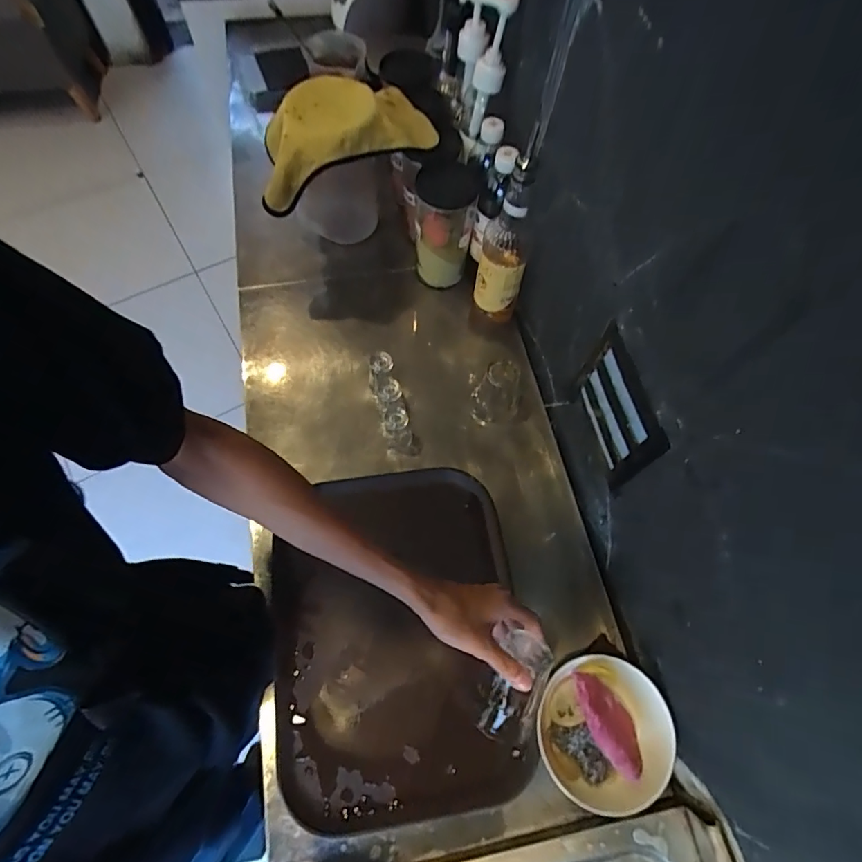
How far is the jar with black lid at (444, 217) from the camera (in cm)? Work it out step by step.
Opposite edges: (447, 162), (447, 288)
Real span ≈ 20.3 cm
Apparent span = 288 - 162 = 126 px
Focal length ≈ 490 px
Depth = focal length × real span / apparent span = 490 × 20.3 / 126 = 78.9 cm
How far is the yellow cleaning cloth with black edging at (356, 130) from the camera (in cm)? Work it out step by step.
Opposite edges: (263, 206), (435, 128)
Real span ≈ 28.6 cm
Apparent span = √((435 - 263)² + (206 - 128)²) = 189 px
Depth = focal length × real span / apparent span = 490 × 28.6 / 189 = 74.1 cm
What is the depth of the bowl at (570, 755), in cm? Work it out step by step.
Opposite edges: (605, 654), (605, 817)
Real span ≈ 18.4 cm
Apparent span = 817 - 654 = 163 px
Depth = focal length × real span / apparent span = 490 × 18.4 / 163 = 55.3 cm
